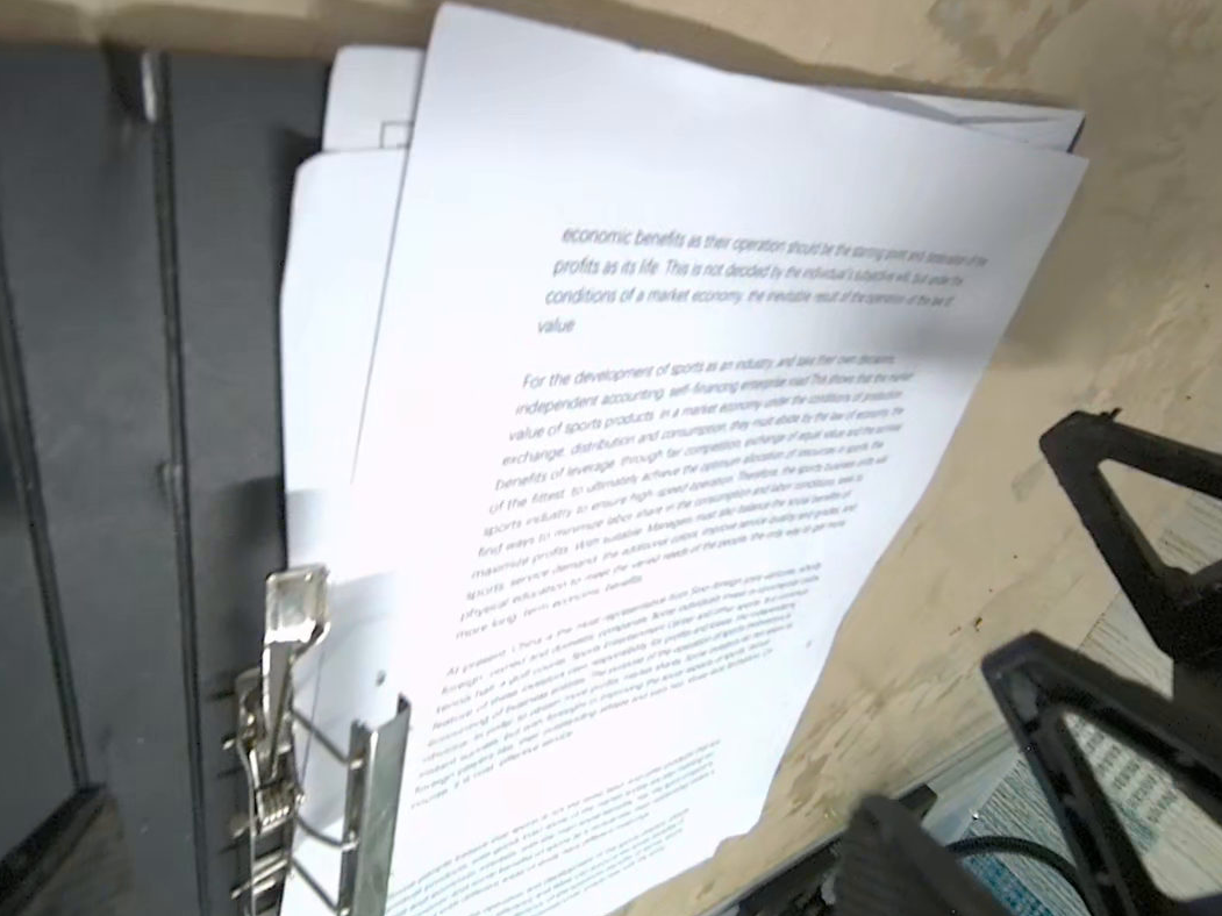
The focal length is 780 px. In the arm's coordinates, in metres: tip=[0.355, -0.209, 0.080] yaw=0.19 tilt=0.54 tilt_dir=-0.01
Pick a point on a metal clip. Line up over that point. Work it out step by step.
Metal clip: pixel (374, 823)
Where the gripper would land: (323, 532)
Gap right in the picture ≈ -0.002 m
Gap up in the picture ≈ -0.058 m
Picture right, in the arm's axes = (cos(yaw), sin(yaw)) = (cos(0.19), sin(0.19)) = (0.982, 0.189)
Picture up, in the arm's axes = (-sin(yaw), cos(yaw)) = (-0.189, 0.982)
Move = gap right × picture right + gap up × picture up = -0.002 × (0.982, 0.189) + (-0.058) × (-0.189, 0.982) = (0.009, -0.057) m
Goal = tip + move = (0.355, -0.209) + (0.009, -0.057) = (0.364, -0.266) m
Length of the move = √(0.009² + (-0.057)²) = 0.058 m
Already lined up (within 0.02 m)? 0.058 ≥ 0.02, so no
